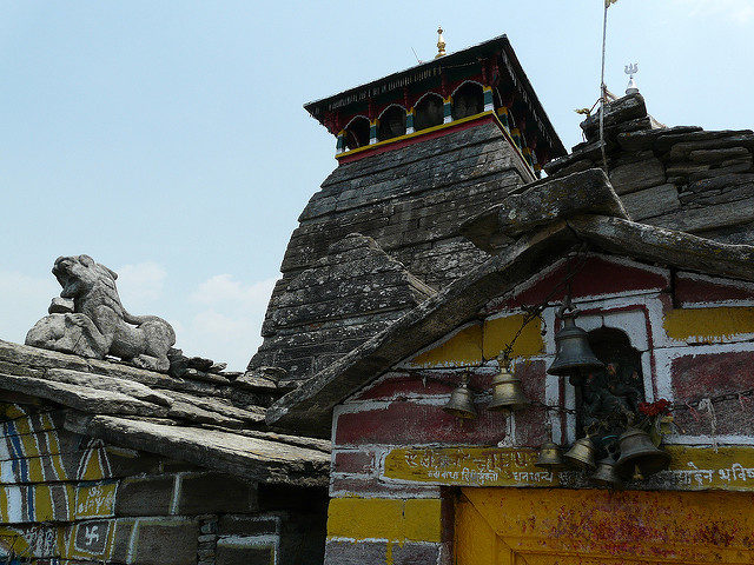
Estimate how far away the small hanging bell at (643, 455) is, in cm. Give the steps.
Edge pixels: (617, 459), (670, 459)
Actual span ~ 27.9 cm
Span in pixels = 670 - 617 = 53 px
Focal length ~ 620 px
Depth = focal length * actual span / span in pixels = 620 * 27.9 / 53 = 326.4 cm
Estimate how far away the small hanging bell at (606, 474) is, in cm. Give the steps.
Edge pixels: (608, 456), (608, 487)
Actual span ~ 16.4 cm
Span in pixels = 487 - 456 = 31 px
Depth = focal length * actual span / span in pixels = 620 * 16.4 / 31 = 328.0 cm
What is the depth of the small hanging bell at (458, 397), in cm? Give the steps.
Edge pixels: (463, 374), (463, 418)
Actual span ~ 27.4 cm
Span in pixels = 418 - 374 = 44 px
Depth = focal length * actual span / span in pixels = 620 * 27.4 / 44 = 386.1 cm
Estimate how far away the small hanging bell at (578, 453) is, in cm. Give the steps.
Edge pixels: (584, 437), (584, 470)
Actual span ~ 17.9 cm
Span in pixels = 470 - 437 = 33 px
Depth = focal length * actual span / span in pixels = 620 * 17.9 / 33 = 336.3 cm
